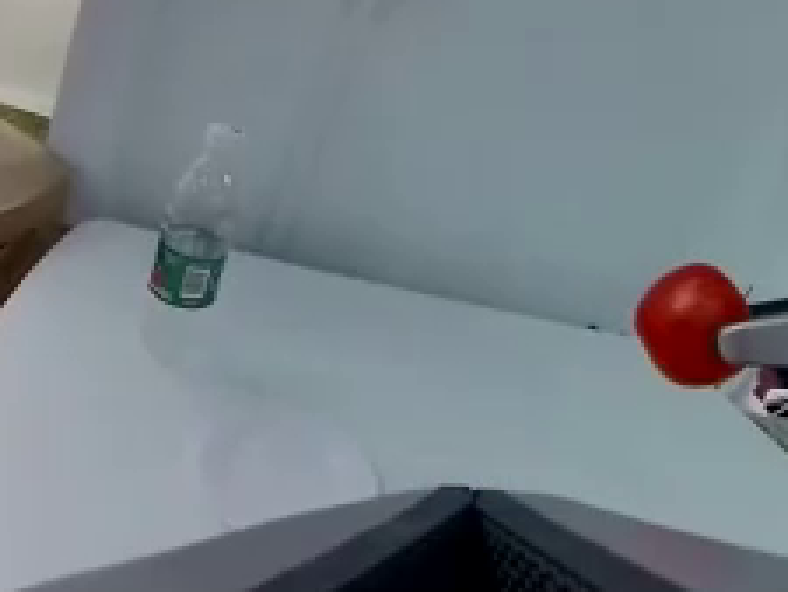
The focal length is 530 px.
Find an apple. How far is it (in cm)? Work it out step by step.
Position in the image: (688, 324)
Opposite edges: (691, 264), (691, 387)
Span in pixels = 387 − 264 = 123 px
True span ≈ 7.8 cm
Distance from the camera = focal length × true span ÷ span in pixels = 530 × 7.8 ÷ 123 = 33.6 cm
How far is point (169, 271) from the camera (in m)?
0.428
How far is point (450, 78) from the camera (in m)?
0.829
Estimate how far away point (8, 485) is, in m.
0.272
